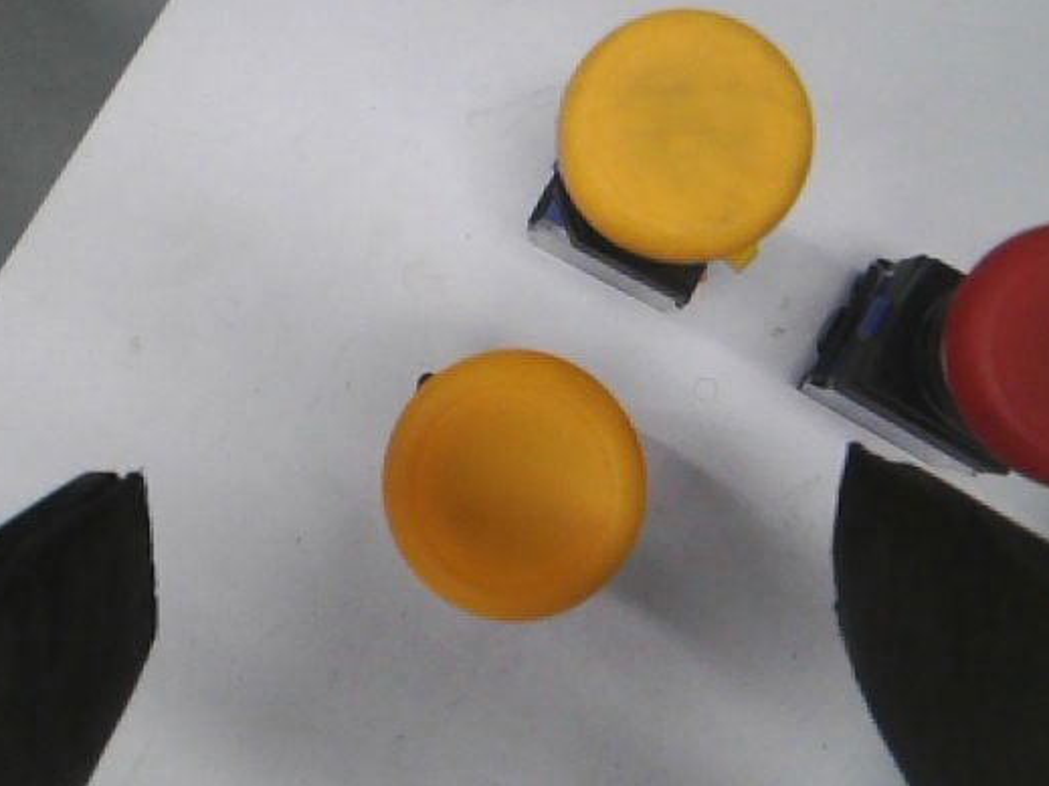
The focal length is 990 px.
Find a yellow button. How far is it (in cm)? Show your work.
Position in the image: (514, 459)
Opposite edges: (515, 350), (515, 619)
Size in pixels = 619 - 350 = 269 px
Actual size ≈ 3.8 cm
Depth = focal length * actual size / size in pixels = 990 * 3.8 / 269 = 14.0 cm
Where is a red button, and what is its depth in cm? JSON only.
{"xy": [1039, 340], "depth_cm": 14.2}
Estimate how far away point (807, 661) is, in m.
0.210
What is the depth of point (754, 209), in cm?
14.6
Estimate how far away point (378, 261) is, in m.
0.222
